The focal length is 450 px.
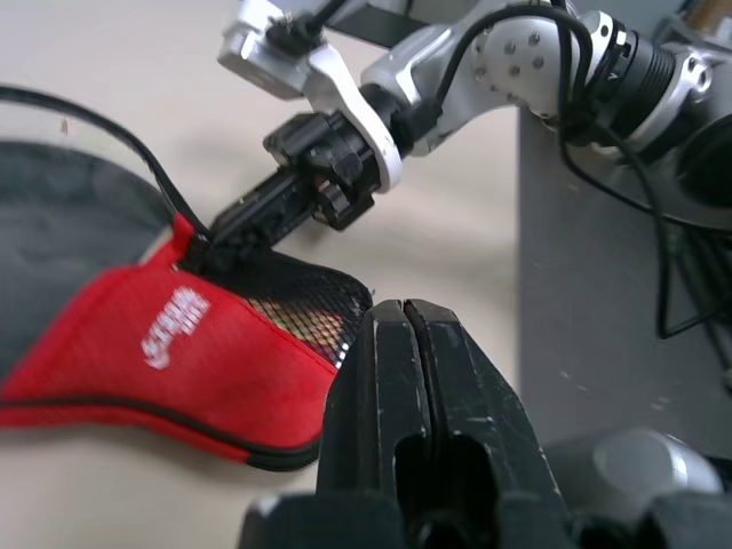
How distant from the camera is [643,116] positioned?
0.238 metres

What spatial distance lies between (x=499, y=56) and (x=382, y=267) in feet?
0.445

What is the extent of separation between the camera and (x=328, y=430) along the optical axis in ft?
0.217

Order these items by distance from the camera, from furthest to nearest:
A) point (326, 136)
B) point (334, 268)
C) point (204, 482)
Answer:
point (334, 268) → point (326, 136) → point (204, 482)

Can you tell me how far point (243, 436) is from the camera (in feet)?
0.614

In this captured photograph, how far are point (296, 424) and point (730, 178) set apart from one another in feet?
0.830

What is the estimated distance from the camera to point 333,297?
0.801 ft

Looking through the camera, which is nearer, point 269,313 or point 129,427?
point 129,427

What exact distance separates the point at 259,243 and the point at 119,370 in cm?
8.8

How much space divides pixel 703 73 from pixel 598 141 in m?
0.057

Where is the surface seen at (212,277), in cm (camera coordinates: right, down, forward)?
(-8.0, 0.1, 23.4)

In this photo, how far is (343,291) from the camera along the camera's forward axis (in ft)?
0.820

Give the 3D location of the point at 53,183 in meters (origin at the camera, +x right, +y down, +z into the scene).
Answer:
(-0.180, -0.054, 0.257)

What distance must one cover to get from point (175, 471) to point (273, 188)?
0.447ft

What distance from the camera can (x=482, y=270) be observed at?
0.314 meters

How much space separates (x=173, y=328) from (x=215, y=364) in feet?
0.084

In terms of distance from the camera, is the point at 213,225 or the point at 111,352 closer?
the point at 111,352

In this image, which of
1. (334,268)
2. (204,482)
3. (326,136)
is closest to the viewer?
(204,482)

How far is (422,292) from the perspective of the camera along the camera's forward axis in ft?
0.925

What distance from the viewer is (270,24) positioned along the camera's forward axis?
20.0 cm

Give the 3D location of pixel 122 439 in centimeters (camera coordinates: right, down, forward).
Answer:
(-9.6, 6.5, 17.6)

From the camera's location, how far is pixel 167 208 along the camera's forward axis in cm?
26.7

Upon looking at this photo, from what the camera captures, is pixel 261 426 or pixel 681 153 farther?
pixel 681 153
